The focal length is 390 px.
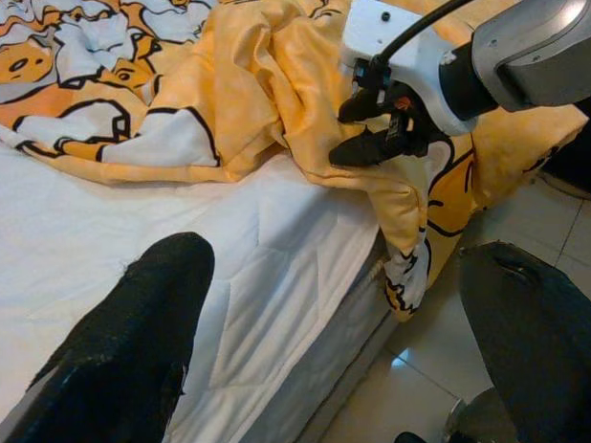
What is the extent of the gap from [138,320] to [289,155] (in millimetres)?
311

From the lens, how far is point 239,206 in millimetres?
331

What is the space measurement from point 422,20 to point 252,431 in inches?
13.48

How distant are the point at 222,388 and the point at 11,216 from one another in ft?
0.788

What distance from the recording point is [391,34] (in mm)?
237

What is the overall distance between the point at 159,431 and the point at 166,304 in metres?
0.023

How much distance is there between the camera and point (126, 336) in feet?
0.201

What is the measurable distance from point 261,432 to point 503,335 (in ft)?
1.125

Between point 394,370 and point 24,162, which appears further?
point 394,370

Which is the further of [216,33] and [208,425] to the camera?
[216,33]

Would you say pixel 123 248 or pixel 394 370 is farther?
pixel 394 370

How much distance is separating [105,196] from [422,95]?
0.938ft

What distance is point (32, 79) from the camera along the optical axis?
469 millimetres

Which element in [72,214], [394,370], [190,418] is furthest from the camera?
[394,370]

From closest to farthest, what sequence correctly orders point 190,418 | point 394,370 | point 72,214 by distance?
point 190,418
point 72,214
point 394,370

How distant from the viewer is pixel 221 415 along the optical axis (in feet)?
0.983

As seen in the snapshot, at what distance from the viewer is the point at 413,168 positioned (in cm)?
33.5

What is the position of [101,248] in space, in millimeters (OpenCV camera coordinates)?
(-161, 22, 326)

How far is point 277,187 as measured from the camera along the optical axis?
1.110 ft

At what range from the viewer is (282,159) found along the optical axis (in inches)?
14.16

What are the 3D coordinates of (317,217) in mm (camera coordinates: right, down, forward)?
(20, -3, 351)

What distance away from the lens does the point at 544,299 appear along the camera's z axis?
70 millimetres

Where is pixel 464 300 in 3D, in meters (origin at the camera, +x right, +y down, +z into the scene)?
(0.042, 0.020, 0.097)
